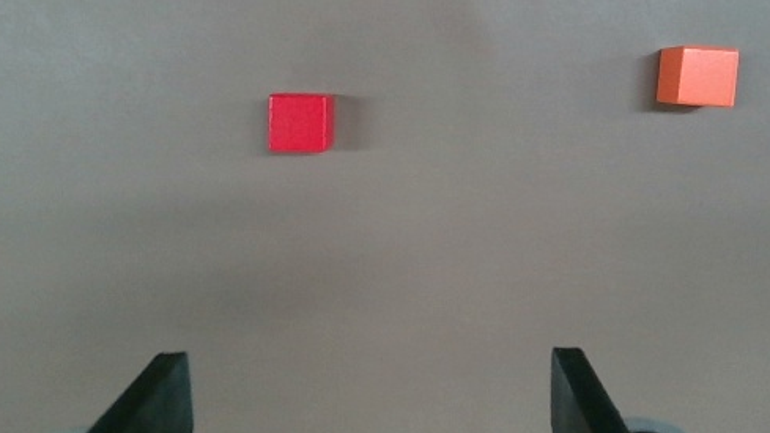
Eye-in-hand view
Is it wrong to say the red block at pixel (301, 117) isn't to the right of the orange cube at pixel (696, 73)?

No

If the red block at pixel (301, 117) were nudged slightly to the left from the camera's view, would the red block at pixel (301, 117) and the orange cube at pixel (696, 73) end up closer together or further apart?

Further apart

